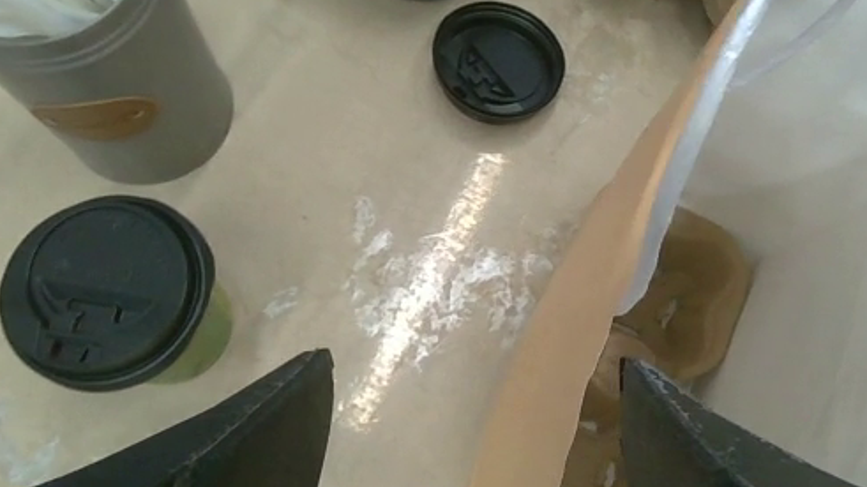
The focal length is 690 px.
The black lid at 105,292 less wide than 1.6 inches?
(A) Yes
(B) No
(B) No
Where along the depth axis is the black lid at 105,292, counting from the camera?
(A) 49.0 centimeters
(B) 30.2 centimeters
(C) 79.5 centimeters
(B) 30.2 centimeters
